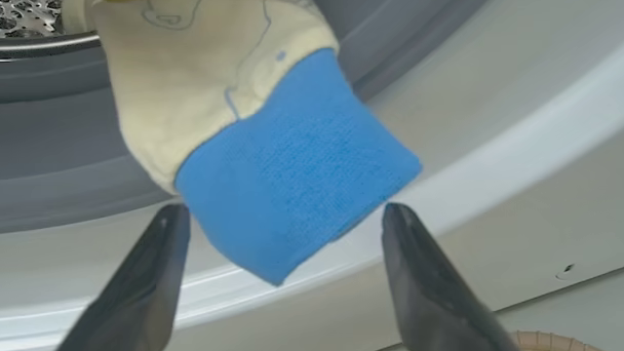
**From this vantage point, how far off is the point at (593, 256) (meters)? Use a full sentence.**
The range from the camera to the point at (593, 256) is 0.326 meters.

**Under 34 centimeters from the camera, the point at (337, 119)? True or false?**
true

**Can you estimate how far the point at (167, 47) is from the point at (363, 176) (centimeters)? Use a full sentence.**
The real-world distance between the point at (363, 176) and the point at (167, 47) is approximately 8.4 centimeters.

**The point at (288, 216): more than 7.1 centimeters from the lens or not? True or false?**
true

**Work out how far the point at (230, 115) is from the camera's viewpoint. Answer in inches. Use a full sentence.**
From the viewpoint of this photo, the point at (230, 115) is 6.0 inches away.

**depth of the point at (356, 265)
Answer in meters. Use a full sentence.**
The camera sees the point at (356, 265) at a depth of 0.240 meters.

